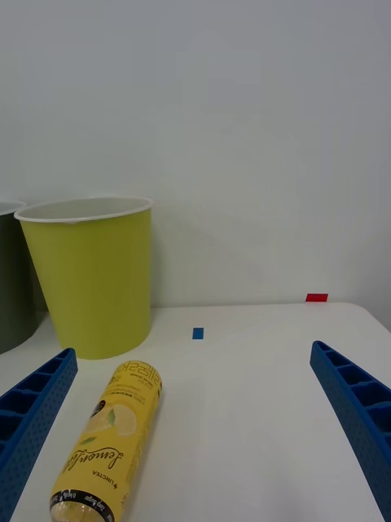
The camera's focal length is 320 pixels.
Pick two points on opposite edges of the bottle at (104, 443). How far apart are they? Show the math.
True size ≈ 6.3 cm
Edges: (81, 435), (142, 457)
Size in pixels = √((142 - 81)² + (457 - 435)²) = 65 px
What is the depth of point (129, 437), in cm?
30.1
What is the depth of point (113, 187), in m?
0.575
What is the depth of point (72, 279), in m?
0.440
